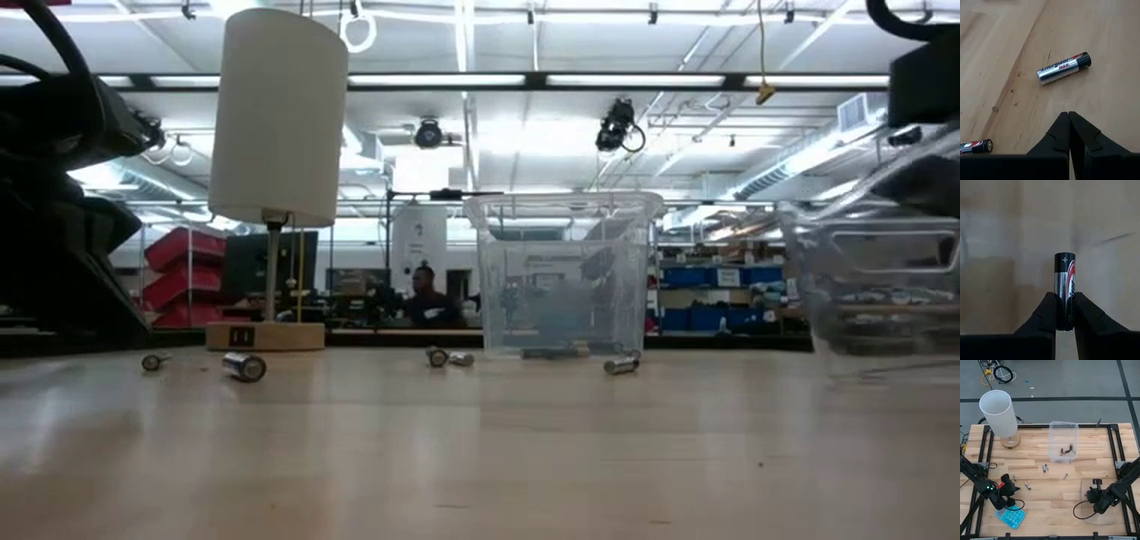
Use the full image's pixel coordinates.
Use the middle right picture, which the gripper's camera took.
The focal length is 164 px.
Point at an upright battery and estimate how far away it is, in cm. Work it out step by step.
Pixel: (1065, 288)
Edge pixels: (1063, 330), (1065, 252)
Span in pixels = √((1065 - 1063)² + (330 - 252)²) = 78 px
True span ≈ 4.4 cm
Depth = focal length · true span / span in pixels = 164 · 4.4 / 78 = 9.3 cm
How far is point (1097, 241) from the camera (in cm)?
14.1
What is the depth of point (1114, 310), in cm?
14.1
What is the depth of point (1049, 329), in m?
0.061
